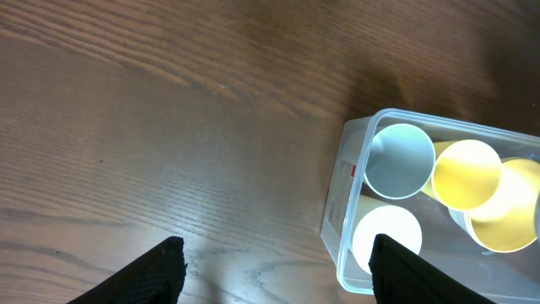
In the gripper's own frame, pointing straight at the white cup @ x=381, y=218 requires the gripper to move down.
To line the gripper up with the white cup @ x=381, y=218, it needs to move 11.2 centimetres to the right.
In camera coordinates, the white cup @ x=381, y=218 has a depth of 27.7 centimetres.
